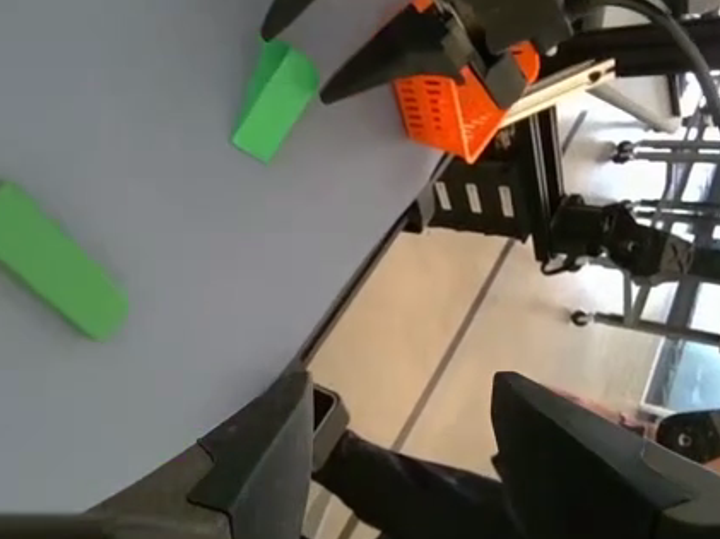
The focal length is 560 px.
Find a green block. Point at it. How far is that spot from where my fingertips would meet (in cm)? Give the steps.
Where the fingertips would meet: pixel (403, 396), depth ≈ 11.0 cm
Green block: pixel (23, 236), depth ≈ 21.6 cm
Ahead = object depth - fingertip depth = 21.6 - 11.0 = 10.6 cm
Right of the fingertips ≈ -13.9 cm
Down from the fingertips ≈ -4.4 cm
Straight-line distance = √(ahead² + right² + down²) = √(10.6² + (-13.9)² + (-4.4)²) = 18.0 cm
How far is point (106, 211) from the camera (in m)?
0.256
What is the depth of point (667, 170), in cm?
352.8
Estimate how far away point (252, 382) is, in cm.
35.1
